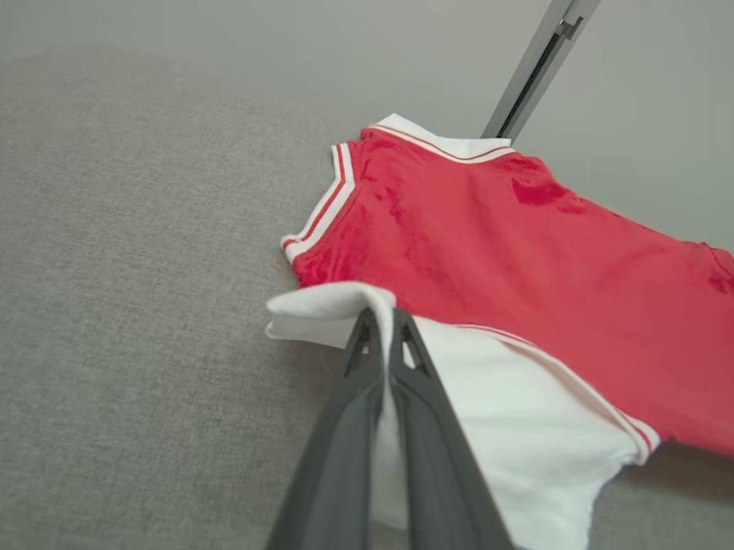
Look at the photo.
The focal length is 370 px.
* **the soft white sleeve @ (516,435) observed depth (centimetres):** 10.9
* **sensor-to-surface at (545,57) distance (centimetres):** 65.4
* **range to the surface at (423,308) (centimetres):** 21.3
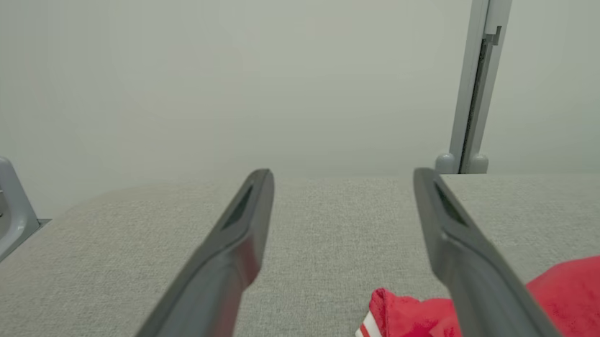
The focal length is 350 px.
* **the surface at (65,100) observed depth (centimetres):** 76.3
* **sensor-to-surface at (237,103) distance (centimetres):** 72.9
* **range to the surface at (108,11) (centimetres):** 66.9
